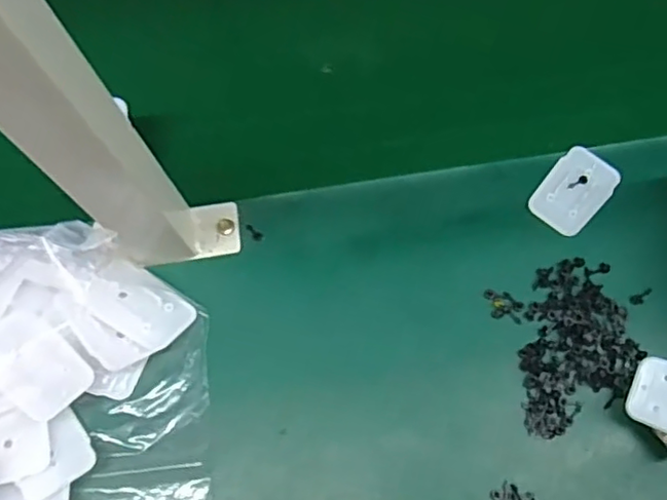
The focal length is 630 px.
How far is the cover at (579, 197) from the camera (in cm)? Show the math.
Edge pixels: (599, 157), (548, 226)
Real span ≈ 6.3 cm
Span in pixels = √((599 − 548)² + (226 − 157)²) = 86 px
Depth = focal length × real span / span in pixels = 630 × 6.3 / 86 = 46.2 cm
